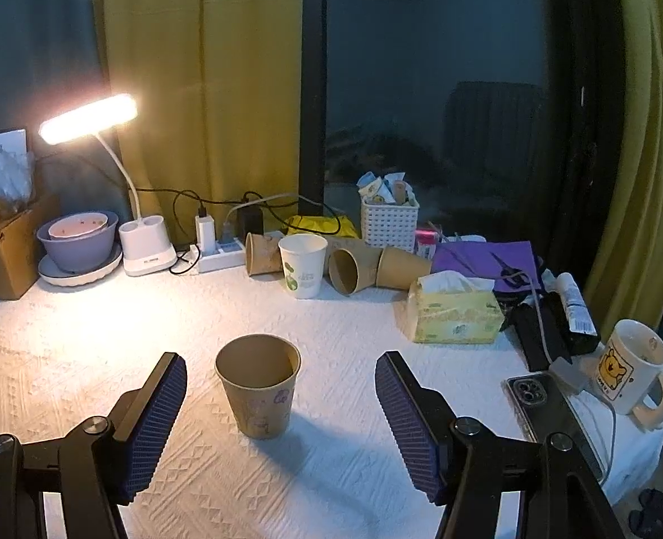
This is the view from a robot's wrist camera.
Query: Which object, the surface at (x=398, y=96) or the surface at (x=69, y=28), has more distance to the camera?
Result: Checking the surface at (x=398, y=96) against the surface at (x=69, y=28), the farther from the camera turns out to be the surface at (x=398, y=96).
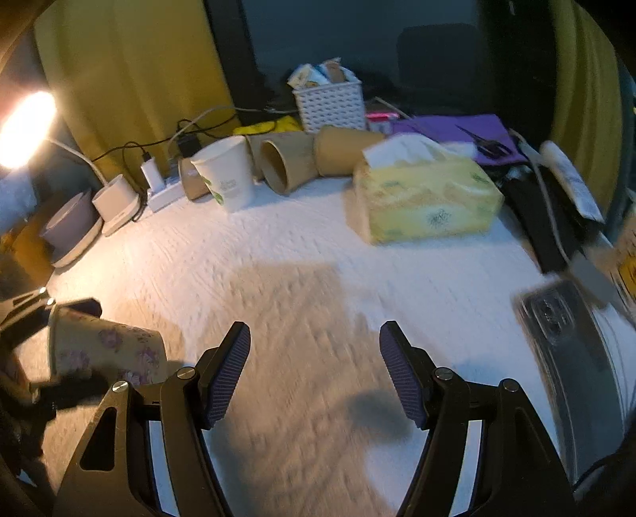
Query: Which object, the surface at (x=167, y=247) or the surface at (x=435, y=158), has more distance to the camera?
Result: Checking the surface at (x=167, y=247) against the surface at (x=435, y=158), the farther from the camera turns out to be the surface at (x=167, y=247).
